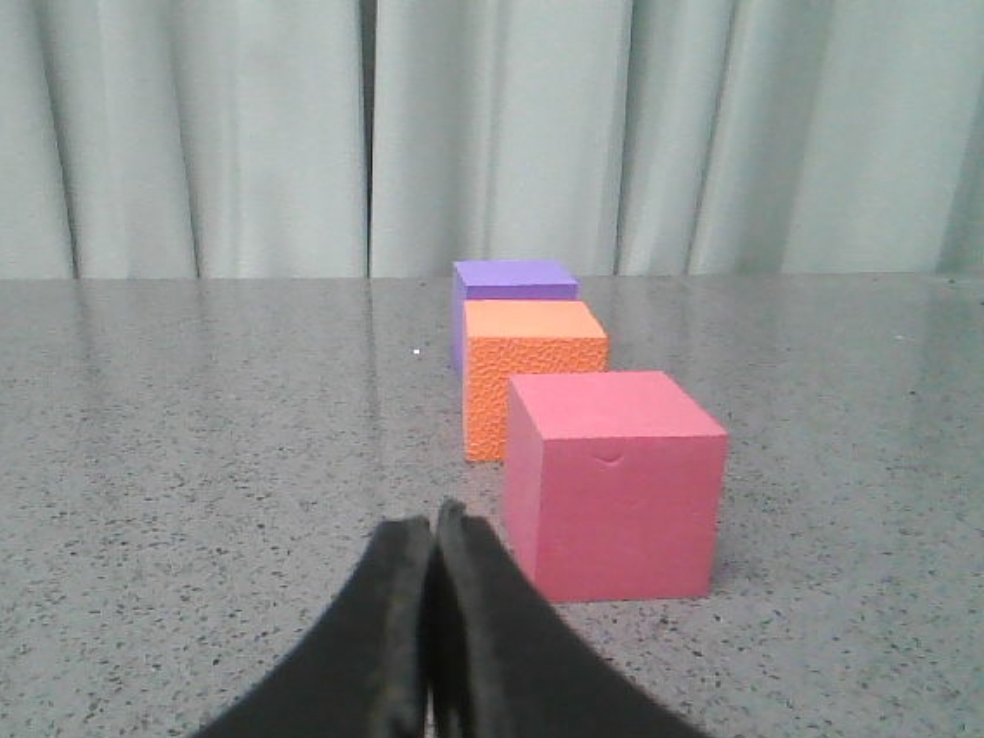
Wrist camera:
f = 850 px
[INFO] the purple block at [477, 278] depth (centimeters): 47.3
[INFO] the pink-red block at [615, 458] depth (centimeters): 26.8
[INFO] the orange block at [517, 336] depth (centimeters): 36.7
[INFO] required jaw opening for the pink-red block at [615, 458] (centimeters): 7.9
